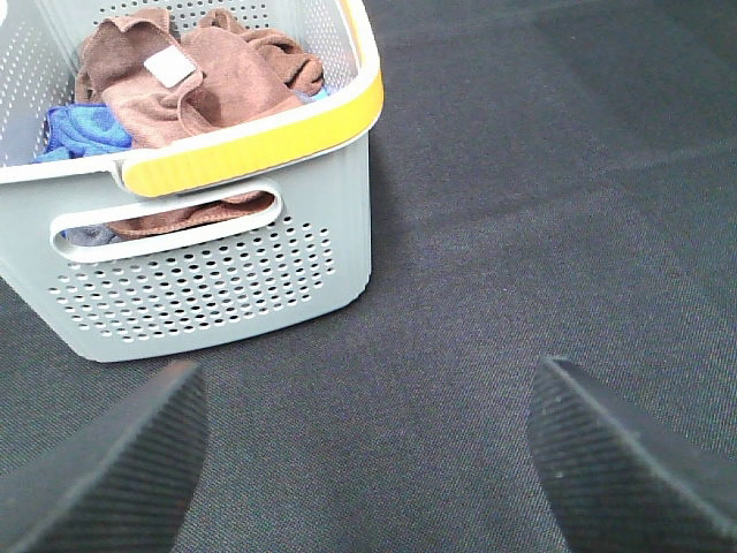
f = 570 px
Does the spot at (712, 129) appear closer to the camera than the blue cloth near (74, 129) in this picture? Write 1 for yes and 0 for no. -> 0
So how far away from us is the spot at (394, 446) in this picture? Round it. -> approximately 14 inches
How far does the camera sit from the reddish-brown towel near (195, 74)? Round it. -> approximately 19 inches
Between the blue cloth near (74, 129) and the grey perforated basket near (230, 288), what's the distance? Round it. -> approximately 9 inches
